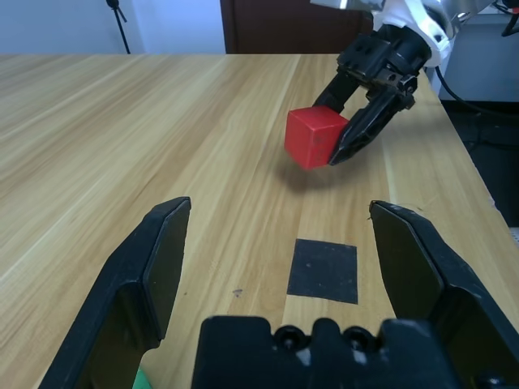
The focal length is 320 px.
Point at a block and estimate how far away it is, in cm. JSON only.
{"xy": [315, 136], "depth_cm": 26.9}
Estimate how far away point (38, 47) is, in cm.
157.5
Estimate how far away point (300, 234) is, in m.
0.27
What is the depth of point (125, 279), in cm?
7.4
